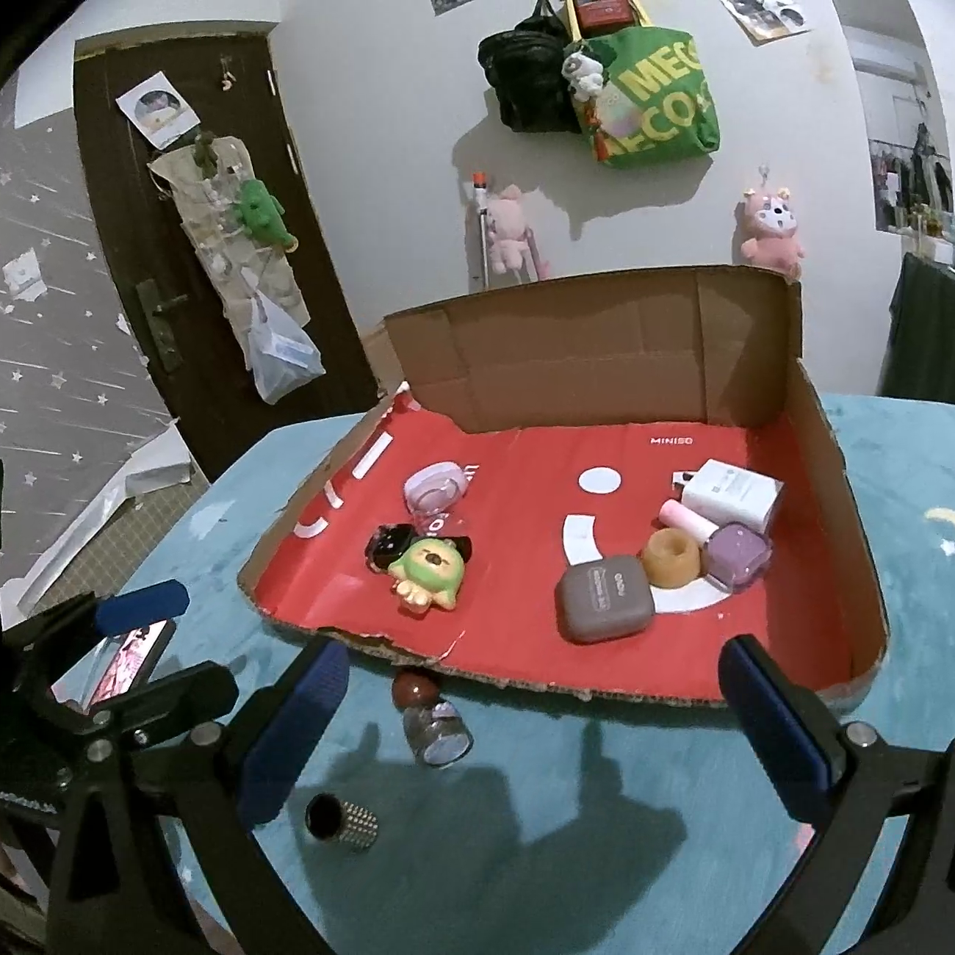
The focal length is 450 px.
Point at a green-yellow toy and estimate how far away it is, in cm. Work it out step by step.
Pixel: (430, 571)
Endpoints: (396, 580), (463, 570)
Size in the image = √((463 − 396)² + (580 − 570)²) = 68 px
Physical size ≈ 4.3 cm
Distance = focal length × physical size ÷ size in the image = 450 × 4.3 ÷ 68 = 28.5 cm
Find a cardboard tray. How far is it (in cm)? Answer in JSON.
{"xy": [646, 346], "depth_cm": 34.1}
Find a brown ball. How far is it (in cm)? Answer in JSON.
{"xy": [413, 687], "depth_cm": 21.9}
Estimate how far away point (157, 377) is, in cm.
79.9
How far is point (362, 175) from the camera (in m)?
1.097
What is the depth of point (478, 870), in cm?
15.6
